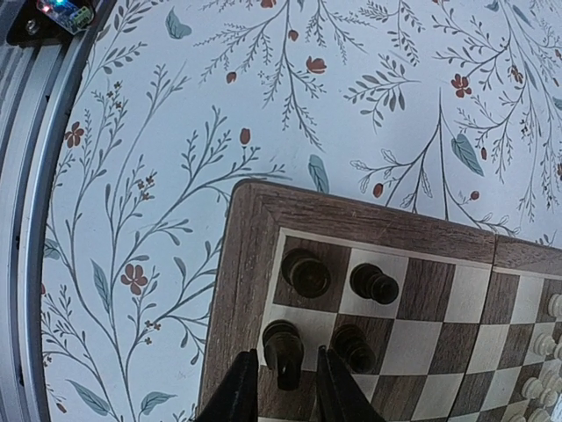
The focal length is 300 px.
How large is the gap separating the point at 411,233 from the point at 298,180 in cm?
6.3

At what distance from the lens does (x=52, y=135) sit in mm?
144

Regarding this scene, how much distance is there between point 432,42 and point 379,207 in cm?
13.6

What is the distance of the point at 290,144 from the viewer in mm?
156

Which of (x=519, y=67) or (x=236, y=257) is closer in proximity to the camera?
(x=236, y=257)

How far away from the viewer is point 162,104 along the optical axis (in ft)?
0.496

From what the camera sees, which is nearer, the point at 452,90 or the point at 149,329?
the point at 149,329

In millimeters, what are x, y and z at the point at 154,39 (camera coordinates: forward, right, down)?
(153, -79, -104)

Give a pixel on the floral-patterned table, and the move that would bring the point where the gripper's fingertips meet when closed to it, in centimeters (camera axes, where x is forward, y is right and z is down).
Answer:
(158, 132), offset (5.7, -6.9, -9.4)

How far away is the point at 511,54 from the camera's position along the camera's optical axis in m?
0.179

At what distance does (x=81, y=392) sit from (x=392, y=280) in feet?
0.637

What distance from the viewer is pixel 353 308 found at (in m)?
0.129

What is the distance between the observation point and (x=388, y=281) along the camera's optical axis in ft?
0.343

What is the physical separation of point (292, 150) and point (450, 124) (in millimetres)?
105

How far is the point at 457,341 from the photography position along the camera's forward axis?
132 millimetres

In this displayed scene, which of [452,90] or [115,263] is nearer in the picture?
[115,263]

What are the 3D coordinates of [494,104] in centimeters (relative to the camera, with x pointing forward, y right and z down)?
(17.2, 15.6, -7.7)

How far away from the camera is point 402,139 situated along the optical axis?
0.533 ft
